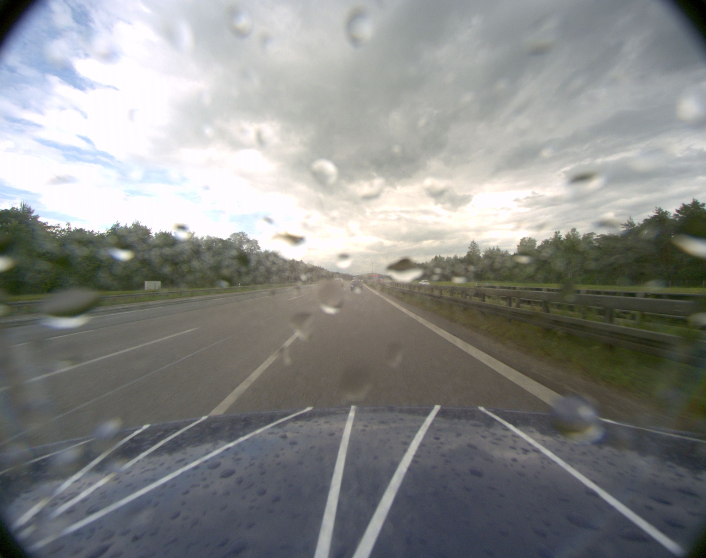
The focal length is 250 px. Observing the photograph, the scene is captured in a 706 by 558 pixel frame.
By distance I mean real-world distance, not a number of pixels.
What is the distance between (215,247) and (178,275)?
2571 cm

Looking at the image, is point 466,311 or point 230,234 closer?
point 466,311

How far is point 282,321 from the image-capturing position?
397 inches

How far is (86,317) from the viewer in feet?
43.7

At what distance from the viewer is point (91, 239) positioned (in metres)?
33.8

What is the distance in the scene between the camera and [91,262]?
31802mm

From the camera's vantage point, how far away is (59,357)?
19.7 feet

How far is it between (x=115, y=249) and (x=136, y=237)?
936 centimetres

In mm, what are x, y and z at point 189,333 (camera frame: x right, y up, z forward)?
(-5586, -1730, 8388)

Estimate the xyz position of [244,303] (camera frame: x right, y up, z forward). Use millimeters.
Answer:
(-8224, -1645, 18478)

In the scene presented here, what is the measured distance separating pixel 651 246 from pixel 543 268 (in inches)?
788

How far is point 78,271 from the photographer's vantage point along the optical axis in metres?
28.0

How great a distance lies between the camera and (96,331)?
917 centimetres

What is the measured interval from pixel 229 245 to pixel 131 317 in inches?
2341

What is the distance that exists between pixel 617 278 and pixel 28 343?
70.5 metres

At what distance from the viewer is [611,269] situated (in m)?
49.2

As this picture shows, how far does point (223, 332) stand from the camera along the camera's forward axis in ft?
27.3

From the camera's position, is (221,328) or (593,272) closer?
(221,328)

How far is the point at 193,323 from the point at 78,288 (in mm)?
30842

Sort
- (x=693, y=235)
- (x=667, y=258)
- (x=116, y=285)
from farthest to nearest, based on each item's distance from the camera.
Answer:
(x=667, y=258) → (x=693, y=235) → (x=116, y=285)

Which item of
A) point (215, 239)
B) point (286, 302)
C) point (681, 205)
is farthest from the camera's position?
point (215, 239)

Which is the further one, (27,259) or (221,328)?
(27,259)

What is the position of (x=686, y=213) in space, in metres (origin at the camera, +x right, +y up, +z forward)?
(49.07, 10.09, 36.67)
